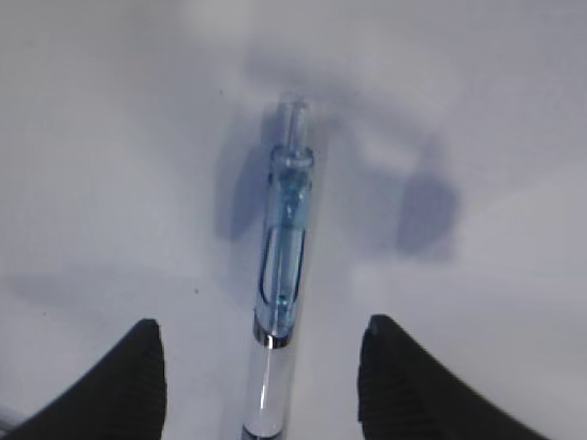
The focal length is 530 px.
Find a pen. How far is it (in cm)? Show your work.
Location: (290, 178)
Edges: (255, 298), (297, 302)
Size in the image = sqrt((297 - 255)^2 + (302 - 298)^2) = 42 px
Real size ≈ 1.1 cm
Distance = focal length * real size / size in the image = 530 * 1.1 / 42 = 13.9 cm
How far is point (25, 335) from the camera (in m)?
0.16
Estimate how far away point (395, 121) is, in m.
0.13
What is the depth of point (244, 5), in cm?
12.6
